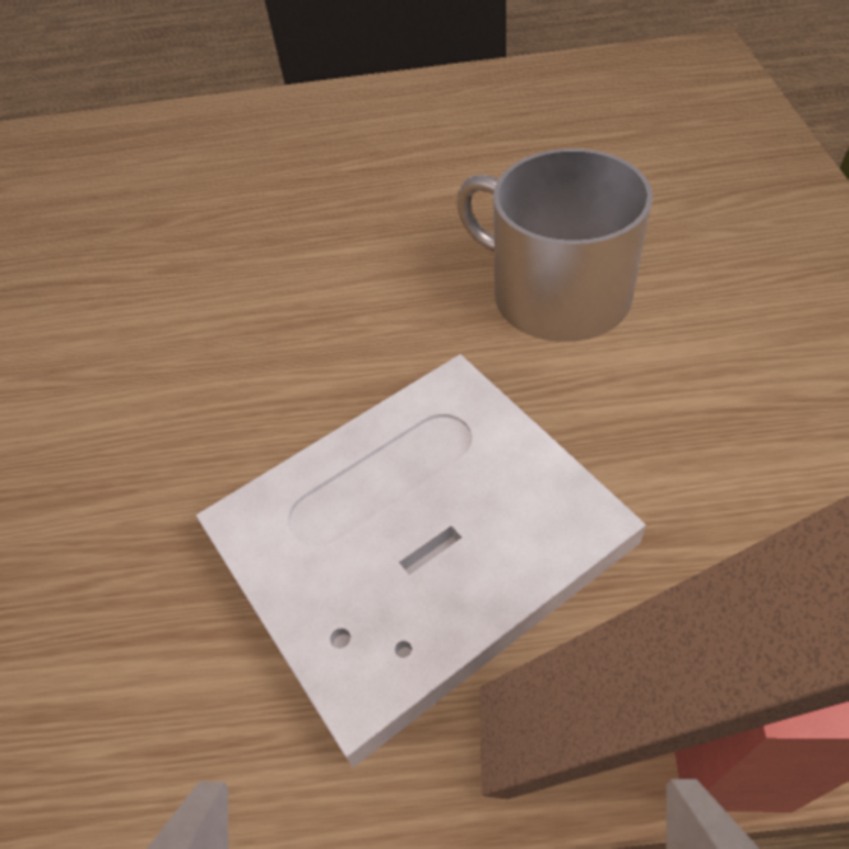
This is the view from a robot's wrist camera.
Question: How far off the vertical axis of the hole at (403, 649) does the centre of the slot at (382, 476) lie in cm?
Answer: 9.5 centimetres

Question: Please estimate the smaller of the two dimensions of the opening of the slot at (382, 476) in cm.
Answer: 3.4 centimetres

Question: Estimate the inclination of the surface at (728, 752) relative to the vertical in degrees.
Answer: 0°

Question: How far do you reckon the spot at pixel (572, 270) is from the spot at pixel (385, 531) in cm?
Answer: 18.1 centimetres

